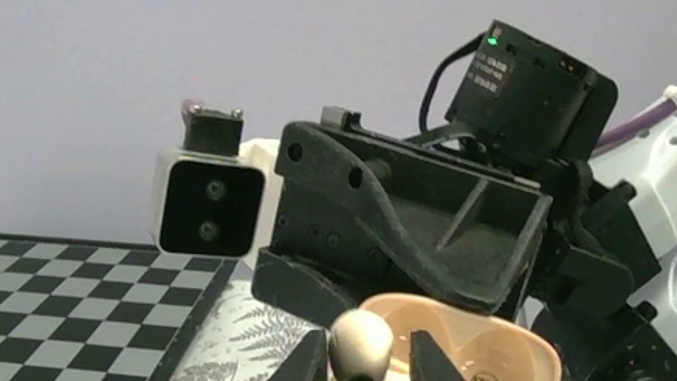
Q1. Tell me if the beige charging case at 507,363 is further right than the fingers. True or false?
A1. True.

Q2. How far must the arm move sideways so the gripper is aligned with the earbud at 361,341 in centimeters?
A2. Left 0.2cm.

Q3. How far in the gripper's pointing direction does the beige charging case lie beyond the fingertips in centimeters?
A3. 0.5cm.

